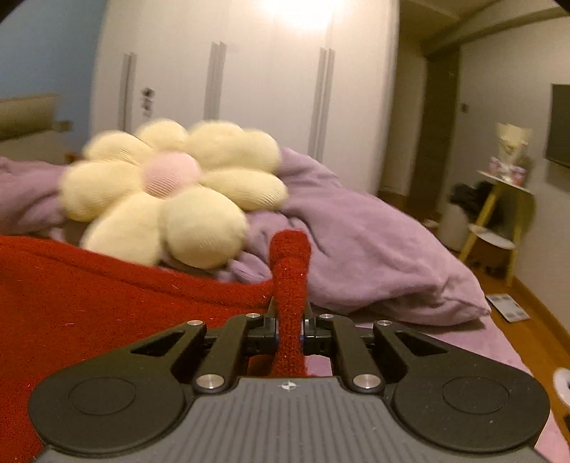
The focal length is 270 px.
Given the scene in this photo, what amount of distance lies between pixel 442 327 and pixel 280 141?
1.717m

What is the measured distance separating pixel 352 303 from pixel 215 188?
33.0cm

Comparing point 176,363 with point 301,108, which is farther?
point 301,108

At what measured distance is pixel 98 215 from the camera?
1.468 feet

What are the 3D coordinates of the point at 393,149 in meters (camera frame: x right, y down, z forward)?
(1.377, -1.221, 3.163)

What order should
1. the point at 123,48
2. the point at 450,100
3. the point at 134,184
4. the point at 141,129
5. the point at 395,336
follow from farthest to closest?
1. the point at 450,100
2. the point at 123,48
3. the point at 141,129
4. the point at 134,184
5. the point at 395,336

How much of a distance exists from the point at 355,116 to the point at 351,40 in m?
0.598

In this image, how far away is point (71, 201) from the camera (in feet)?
1.354

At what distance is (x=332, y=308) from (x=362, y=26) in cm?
198.7

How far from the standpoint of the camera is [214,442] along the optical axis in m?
0.038

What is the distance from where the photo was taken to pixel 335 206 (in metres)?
0.454

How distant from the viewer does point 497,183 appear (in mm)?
1362

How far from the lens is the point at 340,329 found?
0.089 metres

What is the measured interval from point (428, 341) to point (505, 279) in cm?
213.3

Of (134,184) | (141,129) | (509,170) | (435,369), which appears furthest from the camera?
(509,170)

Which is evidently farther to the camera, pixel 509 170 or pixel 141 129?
pixel 509 170

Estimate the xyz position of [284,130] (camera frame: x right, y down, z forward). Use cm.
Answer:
(-2.8, -78.9, 178.1)

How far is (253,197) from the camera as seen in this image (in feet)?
1.649

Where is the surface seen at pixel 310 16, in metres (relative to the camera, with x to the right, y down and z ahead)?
(0.160, -1.612, 1.394)

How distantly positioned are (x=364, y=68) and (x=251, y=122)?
90.9 cm

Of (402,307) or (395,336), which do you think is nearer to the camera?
(395,336)

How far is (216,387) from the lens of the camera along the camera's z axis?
54mm

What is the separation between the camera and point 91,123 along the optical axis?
1.741 meters
